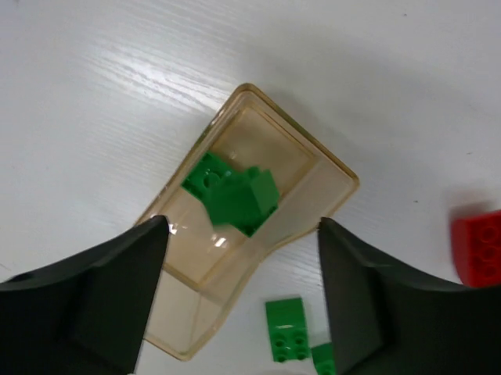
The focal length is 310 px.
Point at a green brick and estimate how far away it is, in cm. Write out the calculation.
Position in the image: (287, 330)
Endpoints: (284, 300), (291, 359)
Span in the image = sqrt((291 - 284)^2 + (359 - 300)^2) = 59 px
True span: about 4.8 cm
Distance = focal length * true span / span in the image = 310 * 4.8 / 59 = 25.2 cm
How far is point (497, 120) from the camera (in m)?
0.212
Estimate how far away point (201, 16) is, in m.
0.192
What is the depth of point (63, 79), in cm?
20.4
